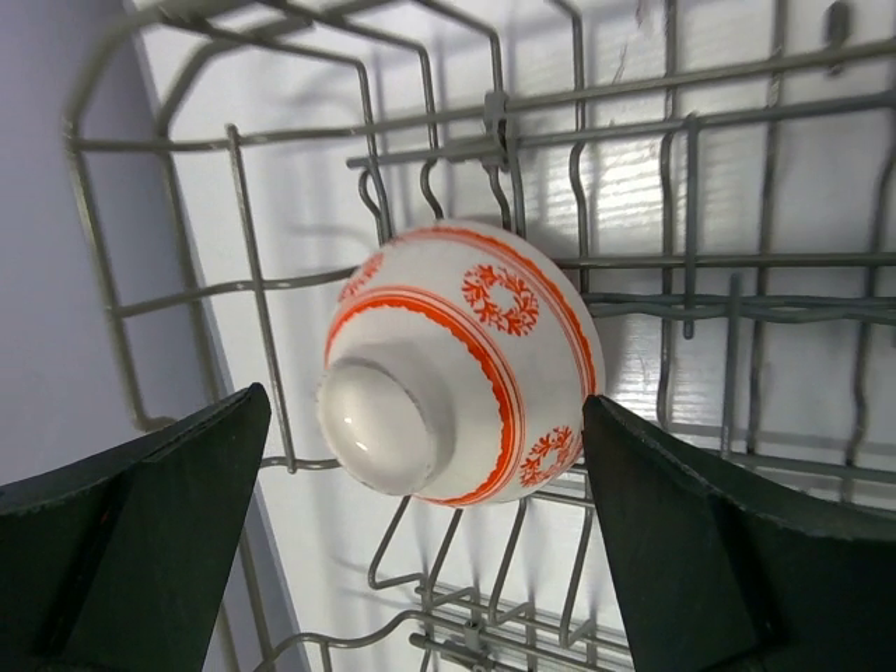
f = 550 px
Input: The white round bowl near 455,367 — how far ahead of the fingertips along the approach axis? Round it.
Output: Looks like 2cm.
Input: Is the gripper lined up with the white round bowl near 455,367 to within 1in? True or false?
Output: True
